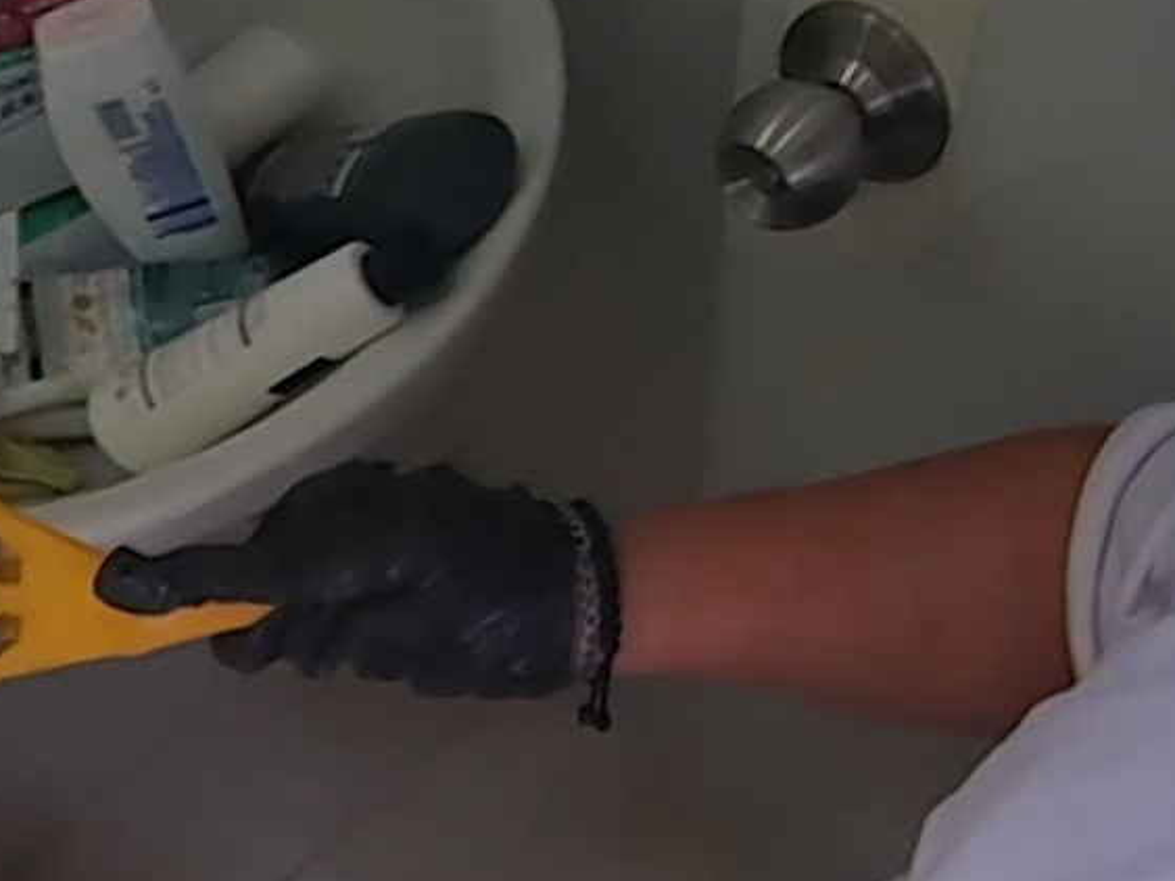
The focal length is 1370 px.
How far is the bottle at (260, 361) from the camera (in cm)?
59.4
